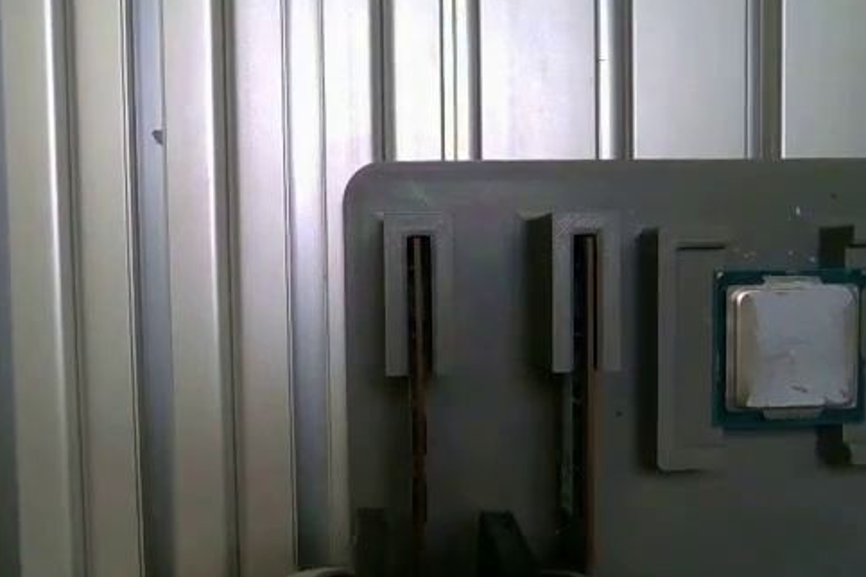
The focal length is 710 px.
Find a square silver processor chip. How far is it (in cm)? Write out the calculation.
Location: (791, 325)
Endpoints: (793, 278), (793, 414)
Span in pixels = 414 − 278 = 136 px
Actual span ≈ 3.2 cm
Distance from the camera = focal length × actual span / span in pixels = 710 × 3.2 / 136 = 16.7 cm
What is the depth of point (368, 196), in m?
0.17
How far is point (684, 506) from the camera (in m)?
0.18
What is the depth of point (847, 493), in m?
0.18
